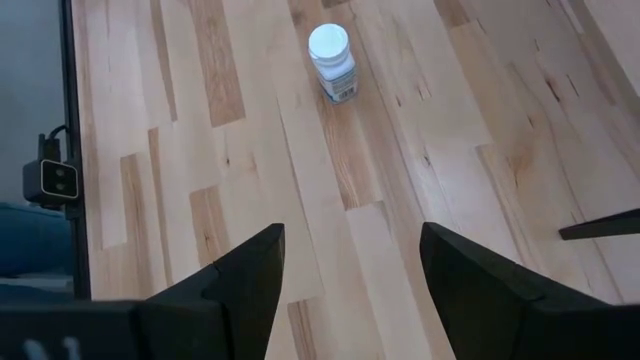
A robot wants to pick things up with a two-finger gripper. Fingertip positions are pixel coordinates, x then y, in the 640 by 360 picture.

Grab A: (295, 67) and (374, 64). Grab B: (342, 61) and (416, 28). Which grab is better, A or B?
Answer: A

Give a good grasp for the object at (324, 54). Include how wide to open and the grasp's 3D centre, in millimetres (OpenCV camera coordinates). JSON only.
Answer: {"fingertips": [[304, 68], [361, 53]], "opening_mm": 63, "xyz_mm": [11, -131, 347]}

